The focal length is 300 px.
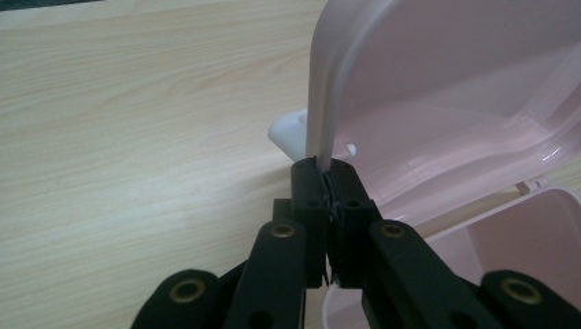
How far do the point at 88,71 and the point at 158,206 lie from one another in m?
0.153

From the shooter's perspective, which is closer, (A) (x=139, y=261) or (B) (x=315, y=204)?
(B) (x=315, y=204)

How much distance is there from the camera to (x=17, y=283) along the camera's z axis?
257 millimetres

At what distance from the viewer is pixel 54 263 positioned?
0.264 metres

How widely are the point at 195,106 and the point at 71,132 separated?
11.8 cm

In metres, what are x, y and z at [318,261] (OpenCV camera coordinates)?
(0.008, 0.027, 0.082)

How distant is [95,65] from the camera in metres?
0.297

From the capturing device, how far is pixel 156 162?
0.962ft

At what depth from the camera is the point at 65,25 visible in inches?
11.71

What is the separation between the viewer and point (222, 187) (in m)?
0.301

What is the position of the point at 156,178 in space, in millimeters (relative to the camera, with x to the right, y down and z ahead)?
(-130, 15, 291)

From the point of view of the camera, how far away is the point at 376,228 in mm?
74

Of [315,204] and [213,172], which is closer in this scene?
[315,204]

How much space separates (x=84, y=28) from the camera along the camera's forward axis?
300mm

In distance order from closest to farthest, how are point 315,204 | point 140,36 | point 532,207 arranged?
point 315,204 → point 532,207 → point 140,36

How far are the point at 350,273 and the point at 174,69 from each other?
296mm

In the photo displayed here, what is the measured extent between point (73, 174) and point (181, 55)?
158mm

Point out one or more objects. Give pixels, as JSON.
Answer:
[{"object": "pink storage box", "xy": [478, 88]}]
